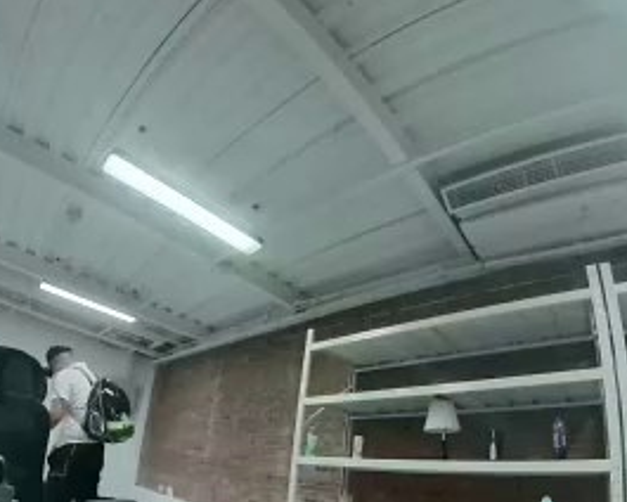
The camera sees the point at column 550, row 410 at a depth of 68.9 in.
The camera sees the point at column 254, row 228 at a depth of 125.0 in.
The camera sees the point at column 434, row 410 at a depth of 70.7 in.
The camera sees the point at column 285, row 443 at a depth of 121.1 in.
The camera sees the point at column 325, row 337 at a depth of 137.0 in.
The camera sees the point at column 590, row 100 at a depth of 59.3 in.
